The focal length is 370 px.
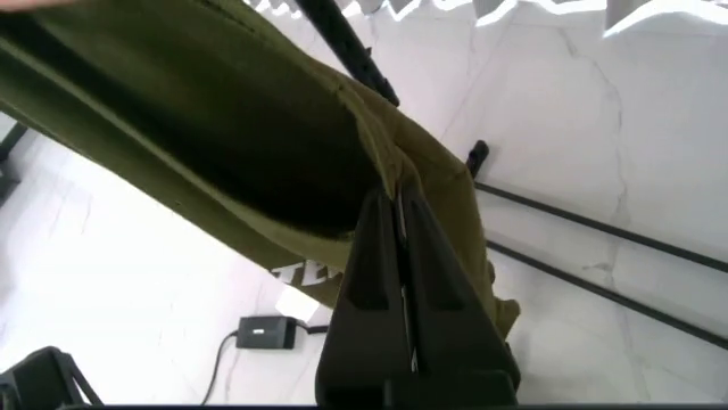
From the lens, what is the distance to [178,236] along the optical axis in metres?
1.636

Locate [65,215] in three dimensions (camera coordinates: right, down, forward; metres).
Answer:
(-1.886, 0.064, 2.306)

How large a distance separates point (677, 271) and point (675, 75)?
504 mm

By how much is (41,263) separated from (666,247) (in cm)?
294.4

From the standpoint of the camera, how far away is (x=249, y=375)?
1.158 metres

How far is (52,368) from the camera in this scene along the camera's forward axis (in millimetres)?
383

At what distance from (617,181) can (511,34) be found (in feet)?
2.005

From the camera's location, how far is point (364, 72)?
2.059ft

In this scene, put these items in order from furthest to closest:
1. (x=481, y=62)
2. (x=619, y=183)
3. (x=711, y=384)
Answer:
(x=481, y=62), (x=619, y=183), (x=711, y=384)

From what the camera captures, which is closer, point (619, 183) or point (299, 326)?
point (619, 183)

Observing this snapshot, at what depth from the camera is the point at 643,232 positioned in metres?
0.816

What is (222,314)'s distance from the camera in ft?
4.331

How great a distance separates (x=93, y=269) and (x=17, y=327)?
64.3 cm

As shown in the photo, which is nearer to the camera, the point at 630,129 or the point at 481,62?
the point at 630,129

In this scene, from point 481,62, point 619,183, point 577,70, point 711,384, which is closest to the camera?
point 711,384

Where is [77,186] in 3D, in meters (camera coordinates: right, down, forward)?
(-1.877, -0.129, 2.397)

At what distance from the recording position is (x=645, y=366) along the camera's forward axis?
2.369 feet

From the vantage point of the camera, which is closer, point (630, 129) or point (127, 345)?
point (630, 129)

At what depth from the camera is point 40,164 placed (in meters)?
2.942

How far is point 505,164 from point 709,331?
1.838 feet

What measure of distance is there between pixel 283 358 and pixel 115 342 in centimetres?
91.0

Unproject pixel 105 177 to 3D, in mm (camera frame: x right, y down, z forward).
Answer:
(-1598, -178, 2262)

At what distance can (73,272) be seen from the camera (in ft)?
6.404
